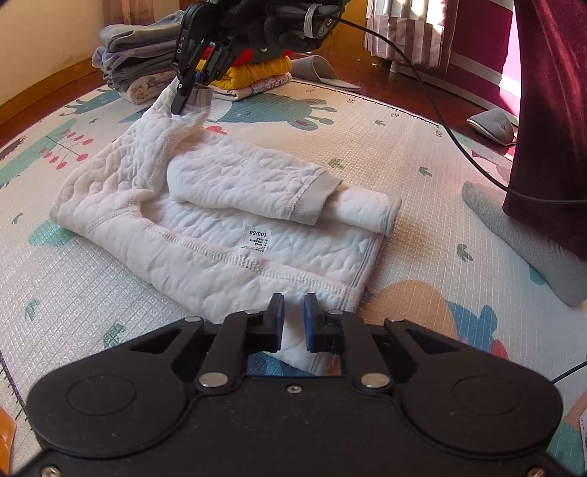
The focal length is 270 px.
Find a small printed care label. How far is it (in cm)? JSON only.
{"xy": [255, 239], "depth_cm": 23.4}
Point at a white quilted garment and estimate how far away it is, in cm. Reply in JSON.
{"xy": [266, 186], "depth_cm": 25.0}
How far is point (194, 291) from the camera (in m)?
0.186
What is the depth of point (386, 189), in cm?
32.1
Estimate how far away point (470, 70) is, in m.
0.762
